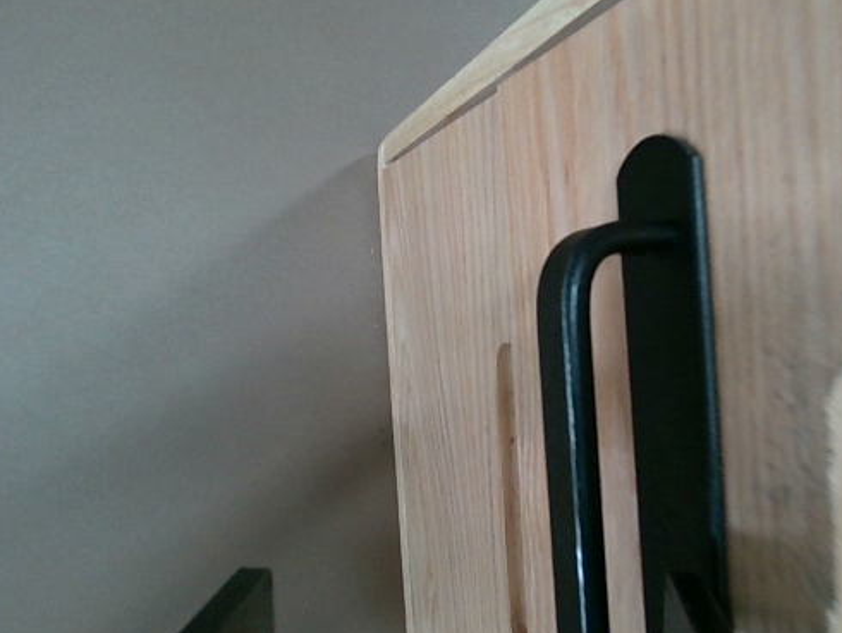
how far ahead of the gripper tips is the shut light-wood top drawer at (526, 429) along its axis
(in millimeters)
Along the tool axis, the shut light-wood top drawer at (526, 429) sits beyond the tool tip by 67 millimetres.

Should you shift left or right to be lined up with the shut light-wood top drawer at (526, 429)?
The side of the gripper that the shut light-wood top drawer at (526, 429) is on is the right.

What up/down adjustment of the end effector, in its own frame, centers it on the shut light-wood top drawer at (526, 429) (millimeters)?
The TCP, moving up or down in the tool frame to center on the shut light-wood top drawer at (526, 429), needs to go 9 millimetres up.

